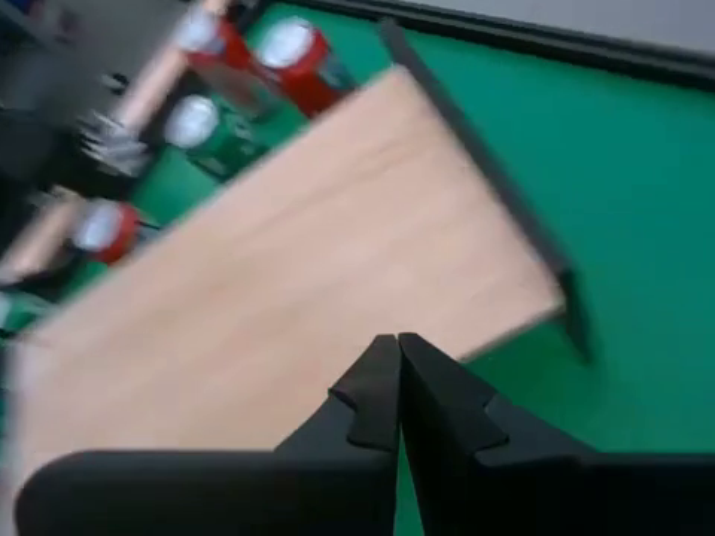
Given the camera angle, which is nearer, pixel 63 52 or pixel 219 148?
pixel 219 148

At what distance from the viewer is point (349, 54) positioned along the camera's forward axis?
579 mm

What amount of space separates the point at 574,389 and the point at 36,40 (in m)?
3.409

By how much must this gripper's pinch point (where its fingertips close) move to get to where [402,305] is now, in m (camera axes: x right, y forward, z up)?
(0.017, 0.157, -0.002)

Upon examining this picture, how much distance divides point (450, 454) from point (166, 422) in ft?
0.966

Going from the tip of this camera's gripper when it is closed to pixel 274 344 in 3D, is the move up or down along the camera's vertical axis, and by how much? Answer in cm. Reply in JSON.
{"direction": "down", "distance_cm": 2.9}

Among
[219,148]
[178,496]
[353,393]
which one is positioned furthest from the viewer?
[219,148]

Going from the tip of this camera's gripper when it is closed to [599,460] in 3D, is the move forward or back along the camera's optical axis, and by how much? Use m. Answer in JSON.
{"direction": "back", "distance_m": 0.074}

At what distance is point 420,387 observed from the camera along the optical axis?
8.1cm

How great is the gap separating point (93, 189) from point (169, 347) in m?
0.414

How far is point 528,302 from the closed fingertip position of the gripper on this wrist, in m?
0.146

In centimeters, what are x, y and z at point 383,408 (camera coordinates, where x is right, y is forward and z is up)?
(0.4, 6.9, -2.0)

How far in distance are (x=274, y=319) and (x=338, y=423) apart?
24.6 cm

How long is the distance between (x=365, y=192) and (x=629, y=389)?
0.730 ft

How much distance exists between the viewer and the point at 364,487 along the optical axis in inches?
1.37

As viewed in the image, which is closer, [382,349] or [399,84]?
[382,349]

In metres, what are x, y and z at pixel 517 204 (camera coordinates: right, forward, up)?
(0.076, 0.230, 0.030)

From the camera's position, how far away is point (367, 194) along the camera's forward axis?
307 mm

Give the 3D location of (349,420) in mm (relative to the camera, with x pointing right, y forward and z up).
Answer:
(-1, 65, -21)

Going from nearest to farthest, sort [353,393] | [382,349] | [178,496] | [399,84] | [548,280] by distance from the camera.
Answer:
1. [178,496]
2. [353,393]
3. [382,349]
4. [548,280]
5. [399,84]

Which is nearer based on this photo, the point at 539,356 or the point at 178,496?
the point at 178,496

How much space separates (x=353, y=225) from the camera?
30.3 centimetres

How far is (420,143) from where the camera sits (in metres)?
0.304

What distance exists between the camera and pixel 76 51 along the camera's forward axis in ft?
9.971

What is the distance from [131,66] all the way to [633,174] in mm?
2908

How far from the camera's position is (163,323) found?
13.65 inches

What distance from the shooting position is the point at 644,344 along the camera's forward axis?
333mm
